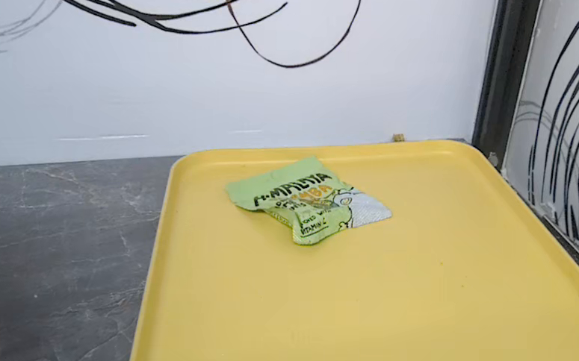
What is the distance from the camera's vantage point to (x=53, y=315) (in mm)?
307

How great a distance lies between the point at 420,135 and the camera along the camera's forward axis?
0.54 meters

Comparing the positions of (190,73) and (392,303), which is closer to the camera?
(392,303)

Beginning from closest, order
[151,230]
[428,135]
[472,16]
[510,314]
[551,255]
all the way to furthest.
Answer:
[510,314]
[551,255]
[151,230]
[472,16]
[428,135]

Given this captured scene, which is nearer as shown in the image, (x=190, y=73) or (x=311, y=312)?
(x=311, y=312)

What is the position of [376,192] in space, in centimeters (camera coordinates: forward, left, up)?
(40.6, -7.3, -0.9)

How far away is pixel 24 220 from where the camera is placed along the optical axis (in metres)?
0.40

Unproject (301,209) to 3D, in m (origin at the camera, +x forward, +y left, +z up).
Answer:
(0.377, -0.011, -0.021)

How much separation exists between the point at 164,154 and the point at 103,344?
255 millimetres

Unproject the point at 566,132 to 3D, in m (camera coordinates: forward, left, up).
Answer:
(0.426, -0.253, 0.041)

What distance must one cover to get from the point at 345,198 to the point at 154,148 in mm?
215

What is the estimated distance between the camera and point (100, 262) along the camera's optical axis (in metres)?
0.35

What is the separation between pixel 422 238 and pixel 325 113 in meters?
0.21

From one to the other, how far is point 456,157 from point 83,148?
347 mm

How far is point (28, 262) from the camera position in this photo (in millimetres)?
353

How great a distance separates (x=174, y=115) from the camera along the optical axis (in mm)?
506

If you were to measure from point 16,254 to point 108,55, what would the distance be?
0.630ft

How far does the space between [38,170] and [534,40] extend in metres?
0.46

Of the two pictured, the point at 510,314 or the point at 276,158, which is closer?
the point at 510,314

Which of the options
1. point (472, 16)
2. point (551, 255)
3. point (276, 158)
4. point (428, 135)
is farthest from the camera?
point (428, 135)

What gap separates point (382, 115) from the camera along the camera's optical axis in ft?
1.72

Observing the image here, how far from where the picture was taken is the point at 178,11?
0.47 meters

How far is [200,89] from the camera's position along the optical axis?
0.50 metres
